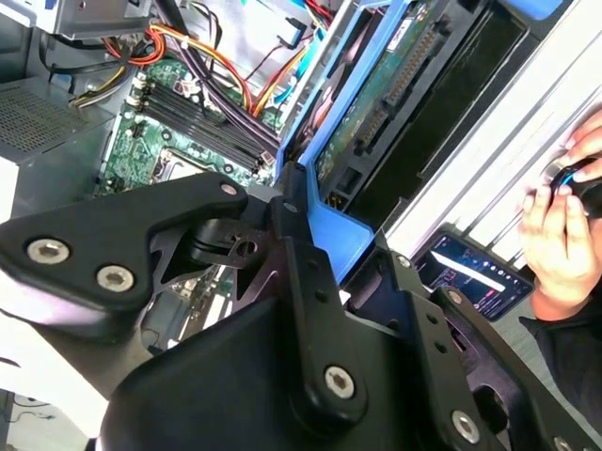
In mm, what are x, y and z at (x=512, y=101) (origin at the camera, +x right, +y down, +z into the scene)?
(220, -127, 382)

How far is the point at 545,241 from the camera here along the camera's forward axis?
16.04 inches

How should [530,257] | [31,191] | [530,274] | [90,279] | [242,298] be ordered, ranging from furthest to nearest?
[530,274], [530,257], [31,191], [242,298], [90,279]

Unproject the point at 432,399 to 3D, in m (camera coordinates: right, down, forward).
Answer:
(0.025, 0.034, 0.071)

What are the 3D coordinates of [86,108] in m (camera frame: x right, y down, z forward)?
(-0.223, -0.120, 0.384)

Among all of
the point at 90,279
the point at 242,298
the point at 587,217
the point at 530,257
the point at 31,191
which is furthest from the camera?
the point at 530,257

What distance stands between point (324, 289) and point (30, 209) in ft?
1.12

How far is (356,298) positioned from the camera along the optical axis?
5.05 inches

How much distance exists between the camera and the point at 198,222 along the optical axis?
0.317ft

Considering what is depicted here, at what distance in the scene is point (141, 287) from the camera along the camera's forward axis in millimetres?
68

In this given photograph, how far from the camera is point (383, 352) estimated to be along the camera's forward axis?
0.08 meters

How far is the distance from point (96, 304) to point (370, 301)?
0.274ft

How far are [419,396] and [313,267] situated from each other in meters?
0.04

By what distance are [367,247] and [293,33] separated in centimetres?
29.8

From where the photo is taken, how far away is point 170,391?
2.24 inches

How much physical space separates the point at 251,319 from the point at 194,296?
41.4 centimetres

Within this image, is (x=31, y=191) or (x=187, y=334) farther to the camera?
(x=187, y=334)

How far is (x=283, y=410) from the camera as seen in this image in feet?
0.21

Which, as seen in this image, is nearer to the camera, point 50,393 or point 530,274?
point 50,393

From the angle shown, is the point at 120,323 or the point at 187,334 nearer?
the point at 120,323

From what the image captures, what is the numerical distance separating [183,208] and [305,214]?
0.128 ft

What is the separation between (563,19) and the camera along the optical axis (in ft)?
1.13

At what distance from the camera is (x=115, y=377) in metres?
0.06
